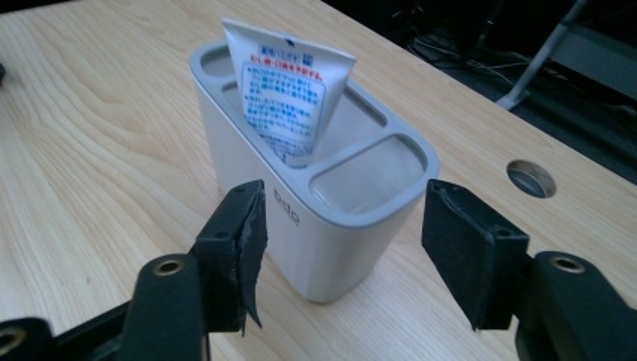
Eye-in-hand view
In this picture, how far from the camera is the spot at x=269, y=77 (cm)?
It's about 14.9 cm away.
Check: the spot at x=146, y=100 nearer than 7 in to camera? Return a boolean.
false
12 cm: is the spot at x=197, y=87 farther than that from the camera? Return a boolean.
true
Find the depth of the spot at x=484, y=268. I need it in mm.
It's roughly 70 mm from the lens.
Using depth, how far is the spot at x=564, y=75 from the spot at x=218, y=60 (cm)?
The distance is about 217.4 cm.
